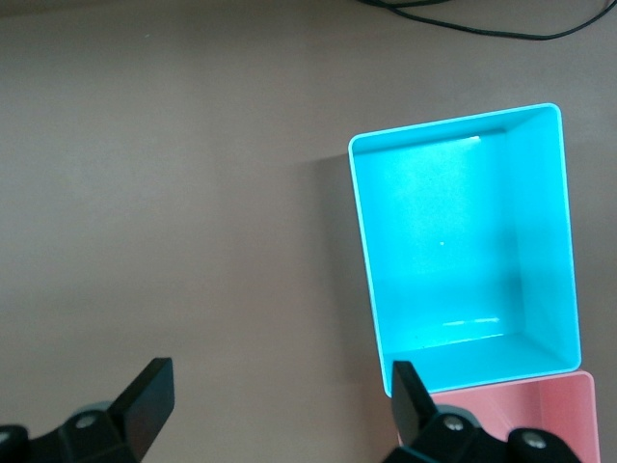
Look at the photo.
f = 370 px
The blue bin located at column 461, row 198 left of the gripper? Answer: no
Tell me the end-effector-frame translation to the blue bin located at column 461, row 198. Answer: right by 22.7 centimetres, up by 6.6 centimetres, forward by 37.0 centimetres
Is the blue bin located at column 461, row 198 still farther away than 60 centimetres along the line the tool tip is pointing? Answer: no
